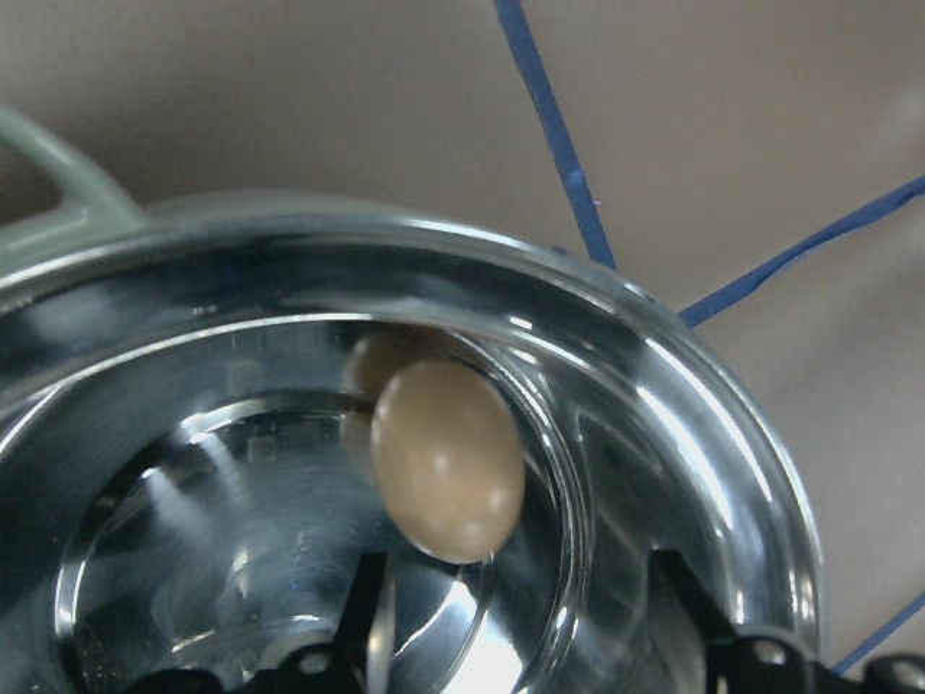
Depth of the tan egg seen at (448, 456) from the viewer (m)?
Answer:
I'd estimate 0.180 m.
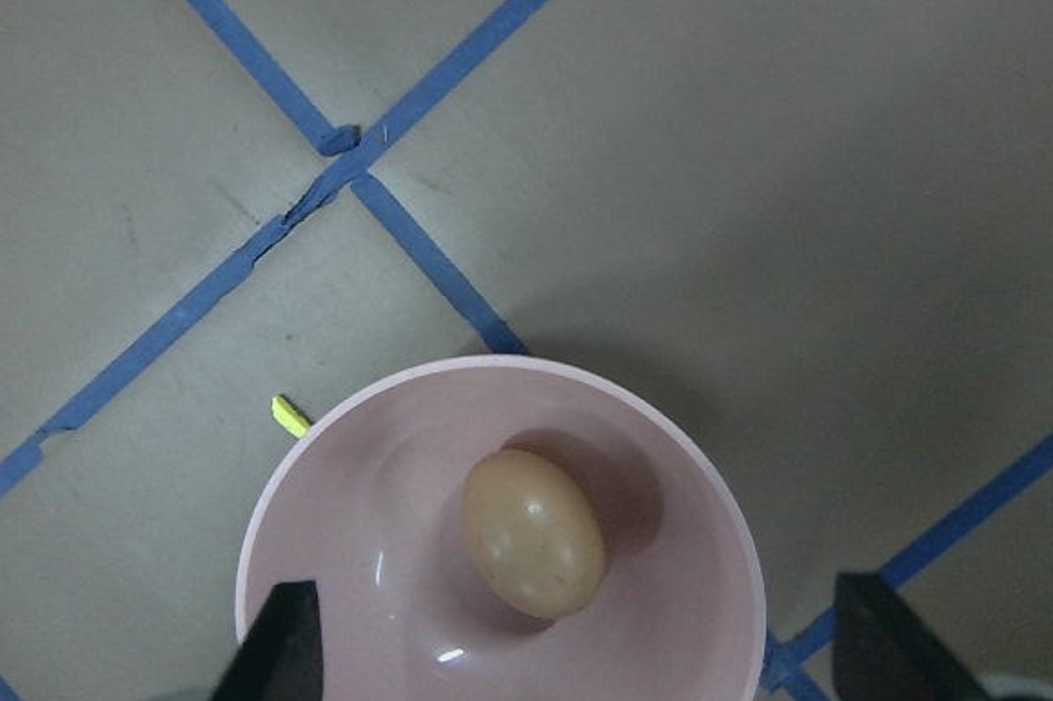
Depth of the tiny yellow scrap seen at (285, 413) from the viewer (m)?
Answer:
I'd estimate 0.289 m.
